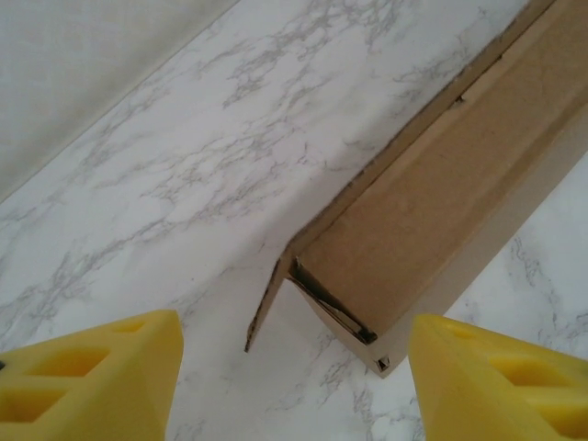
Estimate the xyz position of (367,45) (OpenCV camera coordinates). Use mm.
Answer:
(94, -218, 450)

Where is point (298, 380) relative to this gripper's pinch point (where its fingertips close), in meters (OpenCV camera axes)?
(0.003, 0.100, 0.192)

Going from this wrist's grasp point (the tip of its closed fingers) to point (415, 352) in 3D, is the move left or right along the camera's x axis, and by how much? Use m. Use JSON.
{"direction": "right", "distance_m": 0.030}

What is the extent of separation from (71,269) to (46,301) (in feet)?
0.136

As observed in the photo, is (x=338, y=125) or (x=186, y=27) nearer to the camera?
(x=338, y=125)

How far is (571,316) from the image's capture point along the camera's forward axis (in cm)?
25.7

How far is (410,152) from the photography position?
174mm

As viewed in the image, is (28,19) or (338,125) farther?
(28,19)

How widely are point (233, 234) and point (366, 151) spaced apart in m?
0.162

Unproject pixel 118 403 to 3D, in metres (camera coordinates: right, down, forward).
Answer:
(-0.031, 0.033, 0.064)

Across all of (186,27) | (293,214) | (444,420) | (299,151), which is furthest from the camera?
(186,27)

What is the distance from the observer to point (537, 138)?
0.168m

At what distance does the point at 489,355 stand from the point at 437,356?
11mm

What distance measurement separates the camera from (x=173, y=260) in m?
0.375

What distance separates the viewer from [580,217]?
0.288m

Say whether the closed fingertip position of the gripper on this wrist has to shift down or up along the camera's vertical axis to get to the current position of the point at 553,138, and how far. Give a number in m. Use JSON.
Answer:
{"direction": "up", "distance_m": 0.068}

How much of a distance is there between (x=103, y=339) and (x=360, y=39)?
48.1 centimetres

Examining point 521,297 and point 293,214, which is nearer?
point 521,297

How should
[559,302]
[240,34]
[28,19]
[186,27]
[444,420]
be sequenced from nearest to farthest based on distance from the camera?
[444,420] < [559,302] < [28,19] < [240,34] < [186,27]

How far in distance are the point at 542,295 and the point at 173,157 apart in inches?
15.97

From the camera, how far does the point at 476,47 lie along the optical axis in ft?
1.317

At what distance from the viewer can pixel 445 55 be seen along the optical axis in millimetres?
408

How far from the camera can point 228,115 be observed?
45.8 cm

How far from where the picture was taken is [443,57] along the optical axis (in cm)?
40.7

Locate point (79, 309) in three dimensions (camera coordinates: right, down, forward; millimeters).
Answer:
(-226, 96, 378)

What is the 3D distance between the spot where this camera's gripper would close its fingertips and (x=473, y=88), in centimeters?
15.8

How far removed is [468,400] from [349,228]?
106mm
